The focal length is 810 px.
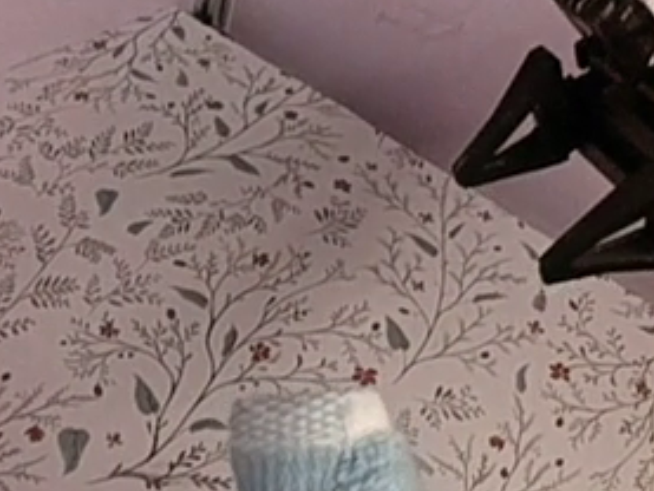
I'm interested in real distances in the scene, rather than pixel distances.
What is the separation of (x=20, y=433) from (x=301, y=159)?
36.5 centimetres

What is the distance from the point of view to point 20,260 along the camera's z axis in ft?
1.833

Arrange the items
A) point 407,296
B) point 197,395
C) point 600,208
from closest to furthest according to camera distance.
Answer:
point 600,208, point 197,395, point 407,296

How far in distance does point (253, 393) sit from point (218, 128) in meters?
0.279

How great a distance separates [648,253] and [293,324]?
292mm

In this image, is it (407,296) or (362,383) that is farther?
(407,296)

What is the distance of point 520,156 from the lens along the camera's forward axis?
0.402 meters

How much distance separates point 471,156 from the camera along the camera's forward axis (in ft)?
1.286

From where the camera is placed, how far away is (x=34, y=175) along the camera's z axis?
62.5cm

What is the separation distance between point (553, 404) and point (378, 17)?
43.5 centimetres

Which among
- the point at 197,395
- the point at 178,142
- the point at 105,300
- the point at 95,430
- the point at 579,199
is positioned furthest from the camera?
the point at 579,199

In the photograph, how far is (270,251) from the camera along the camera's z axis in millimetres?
631

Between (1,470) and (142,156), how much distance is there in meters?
0.315

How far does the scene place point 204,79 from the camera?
2.550ft

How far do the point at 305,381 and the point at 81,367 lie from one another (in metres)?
0.152

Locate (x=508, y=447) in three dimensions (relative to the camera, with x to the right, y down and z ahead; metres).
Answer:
(0.127, 0.143, 0.545)

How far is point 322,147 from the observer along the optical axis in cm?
74.3

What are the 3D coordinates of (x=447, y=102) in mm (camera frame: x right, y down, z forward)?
(122, -145, 804)

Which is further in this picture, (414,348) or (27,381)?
(414,348)

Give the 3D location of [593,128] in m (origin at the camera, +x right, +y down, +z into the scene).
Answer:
(0.138, -0.061, 0.399)

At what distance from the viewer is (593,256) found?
34.8 centimetres

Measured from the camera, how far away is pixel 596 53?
1.189ft

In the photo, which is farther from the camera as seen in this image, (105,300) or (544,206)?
(544,206)
